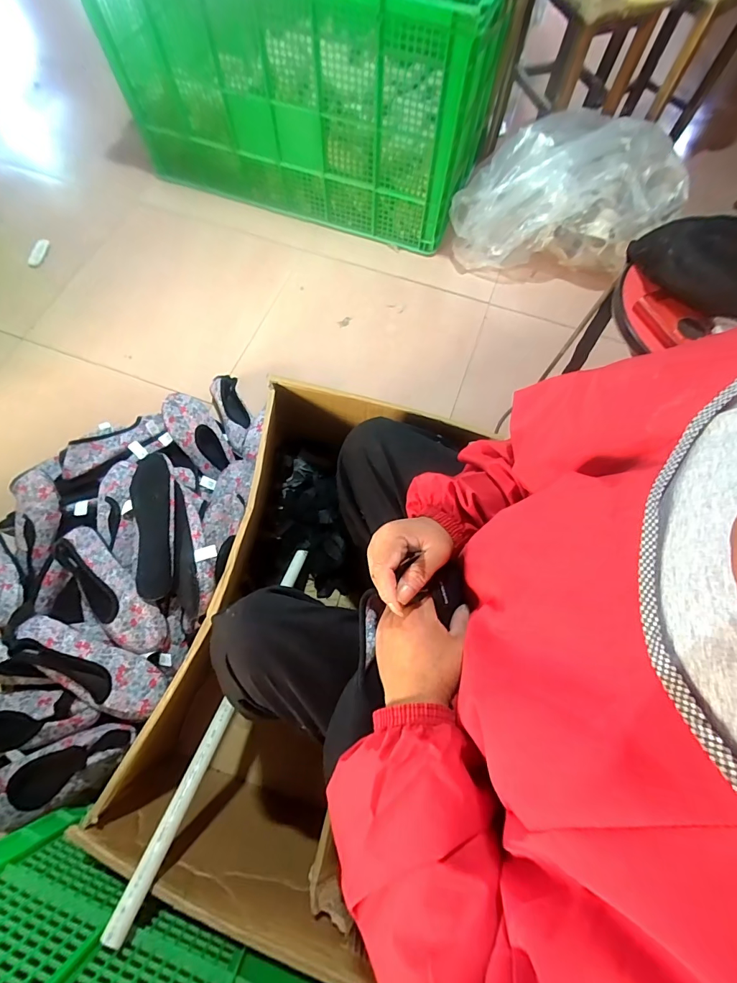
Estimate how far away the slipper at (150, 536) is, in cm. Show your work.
Edges: (149, 454), (153, 603)
True size across the line of sight ≈ 26.3 cm
Size in the image = √((153 - 149)² + (603 - 454)²) = 149 px
Focal length ≈ 410 px
Depth = focal length · true size / size in the image = 410 · 26.3 / 149 = 72.4 cm
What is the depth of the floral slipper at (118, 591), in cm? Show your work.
Edges: (63, 537), (158, 652)
True size across the line of sight ≈ 25.5 cm
Size in the image = √((158 - 63)² + (652 - 537)²) = 149 px
Depth = focal length · true size / size in the image = 410 · 25.5 / 149 = 70.2 cm
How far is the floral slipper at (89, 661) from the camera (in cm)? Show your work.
Edges: (16, 629), (159, 701)
True size across the line of sight ≈ 25.6 cm
Size in the image = √((159 - 16)² + (701 - 629)²) = 160 px
Depth = focal length · true size / size in the image = 410 · 25.6 / 160 = 65.6 cm
